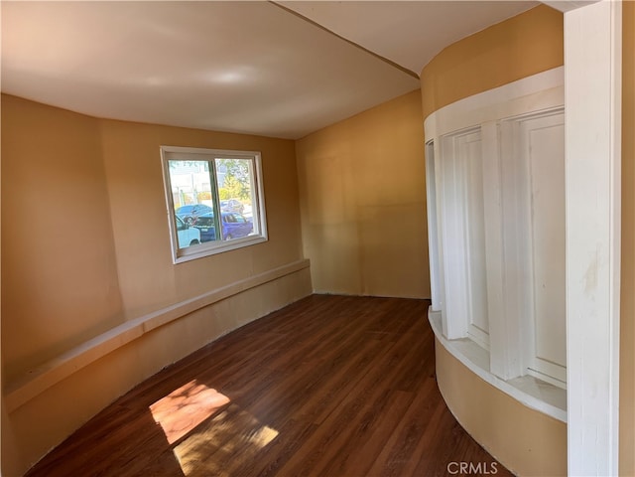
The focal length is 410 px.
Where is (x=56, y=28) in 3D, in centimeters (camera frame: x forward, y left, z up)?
(188, 118, 95)

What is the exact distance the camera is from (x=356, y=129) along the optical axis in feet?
17.6

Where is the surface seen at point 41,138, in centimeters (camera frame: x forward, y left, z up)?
(268, 179, 65)

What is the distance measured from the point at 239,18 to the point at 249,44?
349mm

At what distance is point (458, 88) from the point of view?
2287mm

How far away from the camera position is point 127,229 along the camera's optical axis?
135 inches

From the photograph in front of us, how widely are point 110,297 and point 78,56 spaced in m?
1.82

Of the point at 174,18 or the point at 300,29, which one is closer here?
the point at 174,18

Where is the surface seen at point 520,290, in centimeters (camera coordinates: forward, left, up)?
(202, -99, -25)

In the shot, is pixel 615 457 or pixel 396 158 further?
pixel 396 158

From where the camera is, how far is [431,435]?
7.90ft

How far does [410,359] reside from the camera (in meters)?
3.49

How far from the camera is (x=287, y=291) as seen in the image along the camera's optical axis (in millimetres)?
5539

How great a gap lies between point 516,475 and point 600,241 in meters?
1.36

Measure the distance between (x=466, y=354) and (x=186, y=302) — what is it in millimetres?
2609

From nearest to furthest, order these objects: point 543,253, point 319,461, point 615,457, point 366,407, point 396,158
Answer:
point 615,457, point 543,253, point 319,461, point 366,407, point 396,158

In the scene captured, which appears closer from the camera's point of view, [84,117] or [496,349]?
[496,349]

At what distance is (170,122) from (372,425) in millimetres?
3028

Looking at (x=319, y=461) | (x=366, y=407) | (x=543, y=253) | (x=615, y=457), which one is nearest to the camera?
(x=615, y=457)

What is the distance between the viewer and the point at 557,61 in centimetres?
168

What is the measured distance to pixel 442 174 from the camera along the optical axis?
253 cm

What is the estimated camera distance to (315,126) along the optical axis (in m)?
5.40

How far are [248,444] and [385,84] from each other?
138 inches
